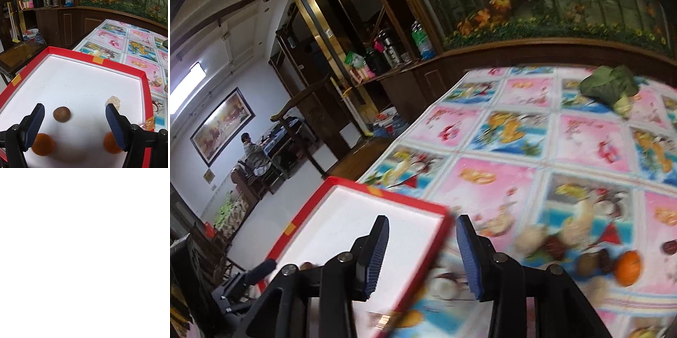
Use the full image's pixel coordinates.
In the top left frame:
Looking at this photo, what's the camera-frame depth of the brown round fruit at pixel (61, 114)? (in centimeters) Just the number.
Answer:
15.0
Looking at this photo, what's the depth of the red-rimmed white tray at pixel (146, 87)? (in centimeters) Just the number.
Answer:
21.4
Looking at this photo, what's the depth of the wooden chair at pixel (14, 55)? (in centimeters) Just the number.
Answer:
76.6
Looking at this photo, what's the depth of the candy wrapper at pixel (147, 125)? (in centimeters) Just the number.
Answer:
15.0
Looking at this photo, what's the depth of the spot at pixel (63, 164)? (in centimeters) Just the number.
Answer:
11.8
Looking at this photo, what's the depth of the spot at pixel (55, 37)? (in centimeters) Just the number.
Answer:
145.2
